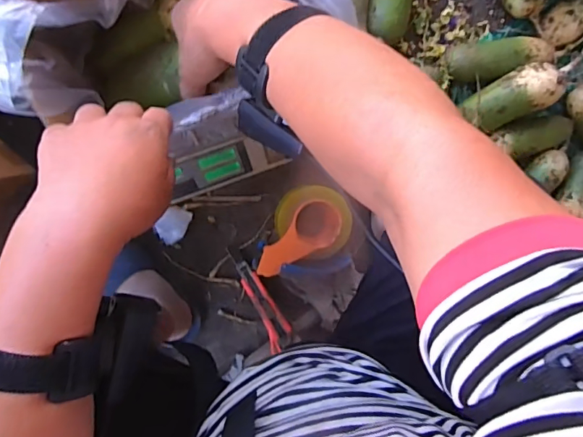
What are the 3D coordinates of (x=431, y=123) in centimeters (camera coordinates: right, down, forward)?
(7.0, -4.8, 23.2)

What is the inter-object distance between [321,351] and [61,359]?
26.3cm

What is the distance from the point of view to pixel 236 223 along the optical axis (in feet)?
2.583

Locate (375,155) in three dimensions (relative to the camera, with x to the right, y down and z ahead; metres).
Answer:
(0.043, -0.033, 0.243)

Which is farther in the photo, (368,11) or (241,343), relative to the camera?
(241,343)

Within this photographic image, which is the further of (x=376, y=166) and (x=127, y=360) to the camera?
(x=127, y=360)

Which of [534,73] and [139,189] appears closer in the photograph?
[139,189]

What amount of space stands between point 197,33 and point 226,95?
0.062 metres

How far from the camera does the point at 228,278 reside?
80.1cm

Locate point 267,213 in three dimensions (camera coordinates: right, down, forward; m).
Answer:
(-0.039, -0.010, 0.791)

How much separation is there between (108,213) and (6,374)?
0.101 m

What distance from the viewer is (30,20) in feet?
1.166

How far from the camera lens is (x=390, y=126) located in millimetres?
235

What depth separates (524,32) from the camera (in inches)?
30.74

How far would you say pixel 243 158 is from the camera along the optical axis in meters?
0.734

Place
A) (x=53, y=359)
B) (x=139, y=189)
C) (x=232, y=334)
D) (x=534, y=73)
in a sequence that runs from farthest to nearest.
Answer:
(x=232, y=334) > (x=534, y=73) > (x=139, y=189) > (x=53, y=359)

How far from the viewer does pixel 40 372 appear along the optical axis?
269 millimetres

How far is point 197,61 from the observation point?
39.2cm

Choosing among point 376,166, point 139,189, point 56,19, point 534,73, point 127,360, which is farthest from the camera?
point 534,73

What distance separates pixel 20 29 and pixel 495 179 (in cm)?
35.0

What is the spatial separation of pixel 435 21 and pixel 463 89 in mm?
123

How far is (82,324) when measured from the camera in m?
0.284

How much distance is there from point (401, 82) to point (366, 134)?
39 mm
